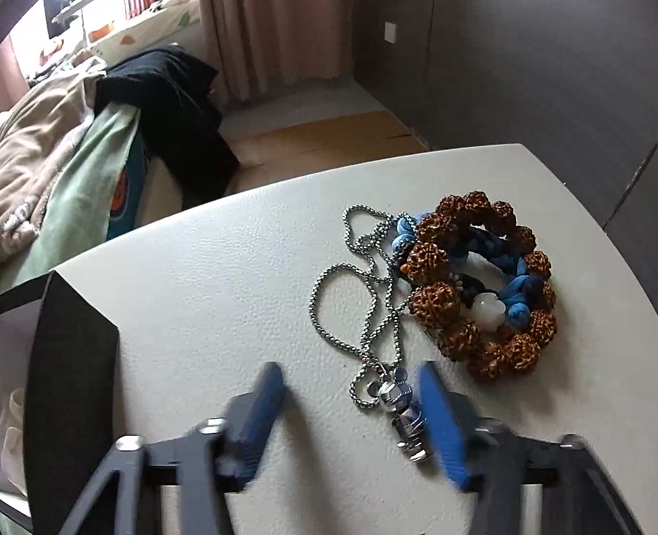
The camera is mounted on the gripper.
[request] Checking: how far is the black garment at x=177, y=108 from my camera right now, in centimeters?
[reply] approximately 58.9 centimeters
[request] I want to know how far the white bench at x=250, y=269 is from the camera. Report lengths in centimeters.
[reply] approximately 15.6 centimeters
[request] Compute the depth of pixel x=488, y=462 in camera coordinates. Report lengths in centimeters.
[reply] approximately 5.5 centimeters
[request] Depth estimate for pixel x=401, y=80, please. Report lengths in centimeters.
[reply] approximately 96.0 centimeters
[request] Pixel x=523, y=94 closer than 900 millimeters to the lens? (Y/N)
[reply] Y
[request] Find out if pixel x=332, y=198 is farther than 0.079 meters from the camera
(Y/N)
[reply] Y
